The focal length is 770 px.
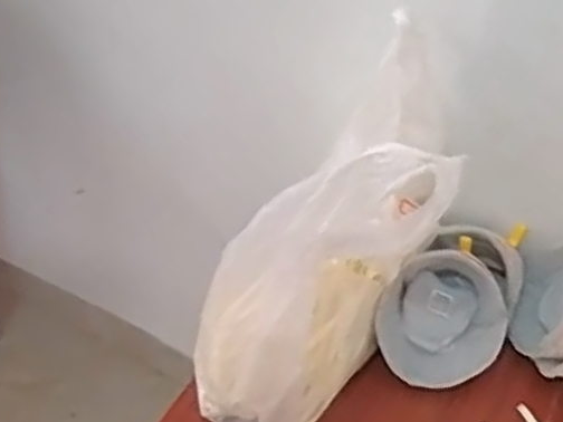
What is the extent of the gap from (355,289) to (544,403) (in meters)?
0.189

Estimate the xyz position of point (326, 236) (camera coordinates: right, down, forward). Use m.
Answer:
(0.031, 0.017, 0.536)

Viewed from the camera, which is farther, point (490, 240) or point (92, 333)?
point (92, 333)

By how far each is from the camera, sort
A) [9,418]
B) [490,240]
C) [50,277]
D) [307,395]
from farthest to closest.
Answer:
1. [50,277]
2. [9,418]
3. [490,240]
4. [307,395]

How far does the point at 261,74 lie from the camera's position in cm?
137.2

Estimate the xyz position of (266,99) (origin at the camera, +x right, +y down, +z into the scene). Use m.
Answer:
(-0.028, -0.201, 1.394)

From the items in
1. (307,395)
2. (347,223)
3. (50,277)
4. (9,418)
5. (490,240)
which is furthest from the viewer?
(50,277)

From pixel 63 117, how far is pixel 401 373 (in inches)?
32.08

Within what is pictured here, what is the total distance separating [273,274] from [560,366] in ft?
0.913

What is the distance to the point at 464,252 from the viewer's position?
73.5cm

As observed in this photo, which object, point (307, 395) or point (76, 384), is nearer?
point (307, 395)

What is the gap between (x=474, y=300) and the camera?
2.483ft

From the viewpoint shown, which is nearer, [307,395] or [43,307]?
[307,395]

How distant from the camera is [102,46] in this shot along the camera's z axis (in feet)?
4.044

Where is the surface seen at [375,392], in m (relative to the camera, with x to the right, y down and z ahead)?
(0.085, 0.166, 0.722)

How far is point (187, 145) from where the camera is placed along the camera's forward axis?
4.624 feet

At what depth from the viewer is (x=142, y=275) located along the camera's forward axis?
58.52 inches

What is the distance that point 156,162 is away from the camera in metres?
1.407

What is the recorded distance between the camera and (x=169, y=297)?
150.3 cm

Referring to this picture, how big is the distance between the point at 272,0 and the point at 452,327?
740 millimetres

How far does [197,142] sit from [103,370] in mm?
453

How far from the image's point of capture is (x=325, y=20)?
1326 mm

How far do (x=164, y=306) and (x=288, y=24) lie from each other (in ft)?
1.943
